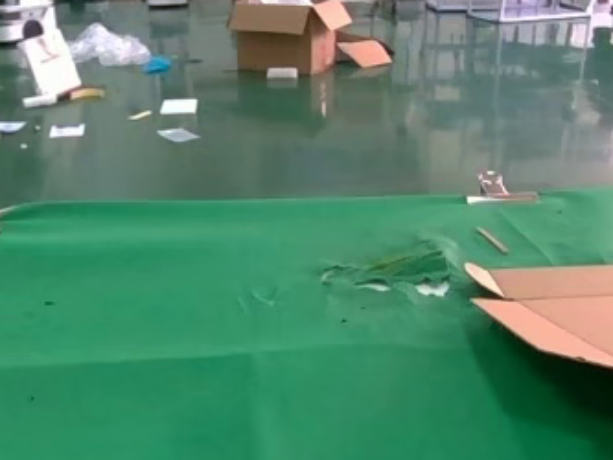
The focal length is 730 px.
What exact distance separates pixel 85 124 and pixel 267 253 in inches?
112.30

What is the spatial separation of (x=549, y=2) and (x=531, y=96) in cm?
180.3

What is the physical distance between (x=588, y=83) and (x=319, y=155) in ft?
5.757

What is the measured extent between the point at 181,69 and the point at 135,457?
383.8 cm

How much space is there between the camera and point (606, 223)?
0.782 meters

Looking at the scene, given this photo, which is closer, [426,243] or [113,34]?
[426,243]

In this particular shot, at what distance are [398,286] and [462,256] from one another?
0.087m

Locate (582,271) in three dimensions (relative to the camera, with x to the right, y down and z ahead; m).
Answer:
(0.236, 0.036, 0.634)

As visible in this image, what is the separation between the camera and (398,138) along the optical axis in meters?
3.191

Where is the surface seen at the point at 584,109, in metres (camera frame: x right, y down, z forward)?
(1.326, -0.576, 3.551)

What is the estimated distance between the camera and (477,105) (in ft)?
11.922

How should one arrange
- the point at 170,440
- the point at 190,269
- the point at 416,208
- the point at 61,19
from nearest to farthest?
the point at 170,440 < the point at 190,269 < the point at 416,208 < the point at 61,19

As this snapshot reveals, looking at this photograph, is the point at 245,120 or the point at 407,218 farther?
the point at 245,120

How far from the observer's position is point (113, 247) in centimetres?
69.9

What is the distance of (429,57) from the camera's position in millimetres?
4353

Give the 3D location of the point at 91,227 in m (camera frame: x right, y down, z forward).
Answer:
(-0.225, -0.003, 0.742)

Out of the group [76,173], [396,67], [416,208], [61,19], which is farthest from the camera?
[61,19]

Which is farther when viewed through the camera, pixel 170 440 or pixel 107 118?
pixel 107 118

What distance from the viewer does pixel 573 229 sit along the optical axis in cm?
76.5

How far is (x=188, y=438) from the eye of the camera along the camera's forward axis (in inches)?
17.53

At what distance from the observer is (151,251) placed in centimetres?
69.0

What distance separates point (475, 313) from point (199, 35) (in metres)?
4.404

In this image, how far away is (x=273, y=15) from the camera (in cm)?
391.6
